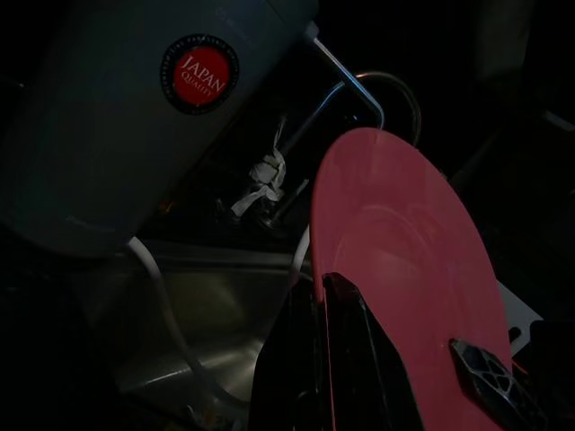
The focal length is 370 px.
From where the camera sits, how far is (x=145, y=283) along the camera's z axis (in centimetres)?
37.8

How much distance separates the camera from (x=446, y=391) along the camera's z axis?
16.2 centimetres

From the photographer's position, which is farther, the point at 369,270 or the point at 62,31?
the point at 62,31

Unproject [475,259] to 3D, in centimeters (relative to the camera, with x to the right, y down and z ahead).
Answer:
(10.9, 2.7, 21.0)

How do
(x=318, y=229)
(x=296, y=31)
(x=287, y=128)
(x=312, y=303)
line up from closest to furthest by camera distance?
(x=312, y=303) → (x=318, y=229) → (x=296, y=31) → (x=287, y=128)

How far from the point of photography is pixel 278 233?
0.619 metres

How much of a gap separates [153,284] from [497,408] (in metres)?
0.318

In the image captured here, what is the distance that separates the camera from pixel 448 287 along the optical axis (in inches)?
7.88

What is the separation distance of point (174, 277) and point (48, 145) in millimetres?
214

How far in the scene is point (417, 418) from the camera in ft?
0.217

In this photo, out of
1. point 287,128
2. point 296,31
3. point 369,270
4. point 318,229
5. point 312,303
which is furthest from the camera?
point 287,128

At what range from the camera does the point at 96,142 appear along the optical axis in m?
0.225

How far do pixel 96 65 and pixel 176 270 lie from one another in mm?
247

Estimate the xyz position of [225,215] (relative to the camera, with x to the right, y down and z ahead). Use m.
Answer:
(-0.093, 0.002, 0.520)

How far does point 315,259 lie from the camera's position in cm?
11.1

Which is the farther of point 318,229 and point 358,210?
point 358,210

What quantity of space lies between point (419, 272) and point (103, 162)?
0.203 meters

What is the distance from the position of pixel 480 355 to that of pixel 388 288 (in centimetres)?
6.0

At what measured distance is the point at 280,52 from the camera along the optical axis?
25.2 cm

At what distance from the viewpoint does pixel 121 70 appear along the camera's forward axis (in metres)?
0.209

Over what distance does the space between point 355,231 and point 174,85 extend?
0.142 metres

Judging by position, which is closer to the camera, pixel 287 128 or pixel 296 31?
pixel 296 31

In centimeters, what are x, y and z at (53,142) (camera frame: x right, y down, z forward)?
(-14.7, -4.5, 22.3)
